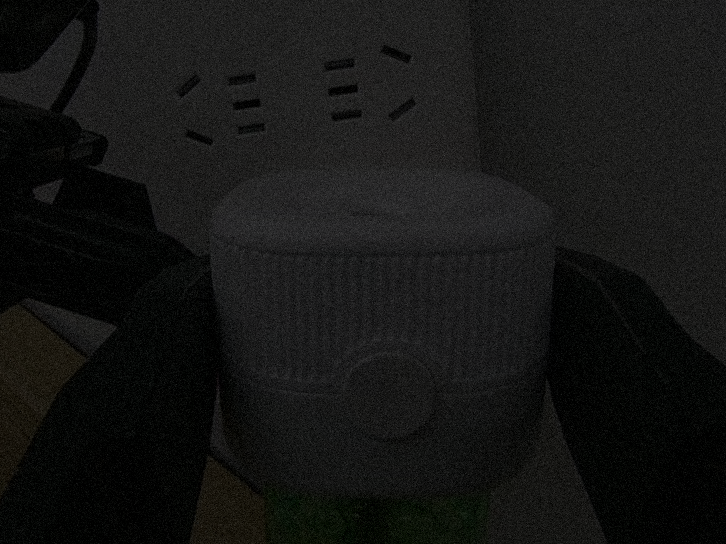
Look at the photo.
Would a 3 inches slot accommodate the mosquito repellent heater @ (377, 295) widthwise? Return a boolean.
true

